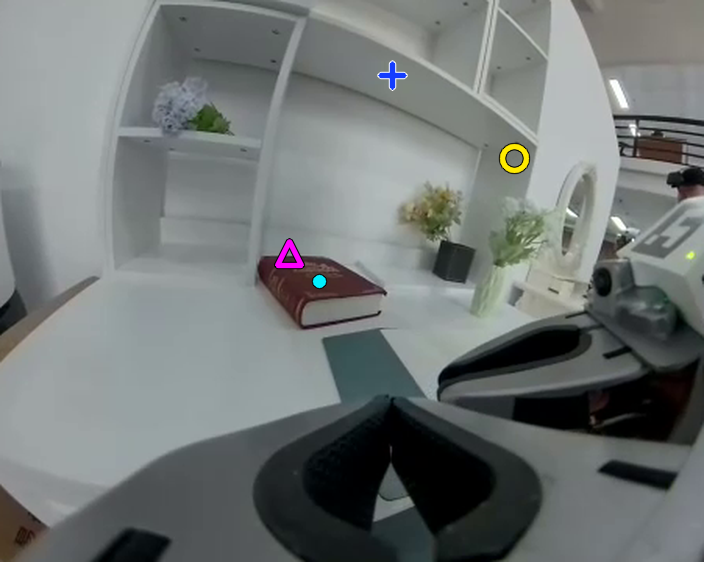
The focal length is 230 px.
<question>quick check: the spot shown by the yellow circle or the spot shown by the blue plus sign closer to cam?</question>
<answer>the spot shown by the blue plus sign</answer>
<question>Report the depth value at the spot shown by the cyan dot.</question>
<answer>399 millimetres</answer>
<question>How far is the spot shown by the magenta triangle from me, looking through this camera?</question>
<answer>670 millimetres</answer>
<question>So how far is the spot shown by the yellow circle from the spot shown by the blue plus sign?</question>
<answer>476 millimetres</answer>
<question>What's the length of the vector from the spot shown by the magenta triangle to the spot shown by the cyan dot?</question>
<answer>307 millimetres</answer>
